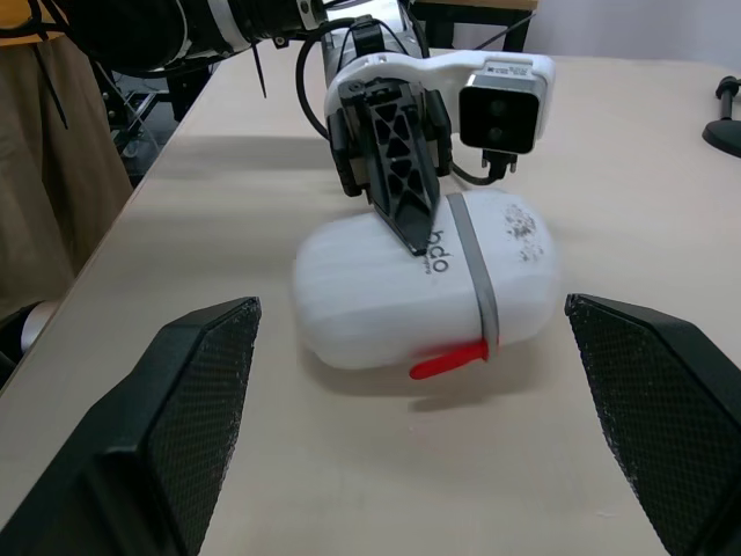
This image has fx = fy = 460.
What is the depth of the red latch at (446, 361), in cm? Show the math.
True size ≈ 2.9 cm
Edges: (411, 372), (487, 349)
Size in pixels = √((487 − 411)² + (372 − 349)²) = 79 px
Depth = focal length × true size / size in pixels = 460 × 2.9 / 79 = 16.9 cm
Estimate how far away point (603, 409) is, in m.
0.089
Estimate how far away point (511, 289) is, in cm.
16.4
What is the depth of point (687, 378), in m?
0.064
